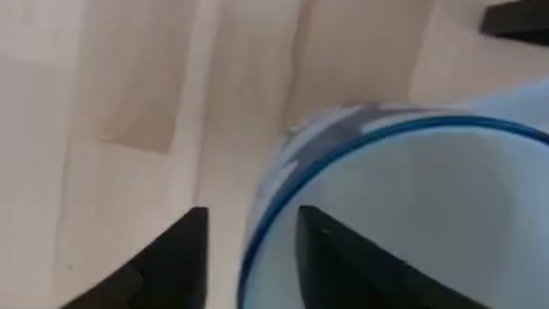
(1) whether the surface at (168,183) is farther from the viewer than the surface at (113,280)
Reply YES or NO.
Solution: YES.
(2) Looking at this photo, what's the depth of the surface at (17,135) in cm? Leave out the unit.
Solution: 18.1
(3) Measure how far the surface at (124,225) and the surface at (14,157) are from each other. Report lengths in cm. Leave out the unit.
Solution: 5.7
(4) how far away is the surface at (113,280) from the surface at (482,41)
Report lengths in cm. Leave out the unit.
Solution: 17.7
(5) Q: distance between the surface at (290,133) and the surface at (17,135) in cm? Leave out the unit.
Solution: 11.9
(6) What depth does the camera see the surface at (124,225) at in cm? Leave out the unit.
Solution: 19.4
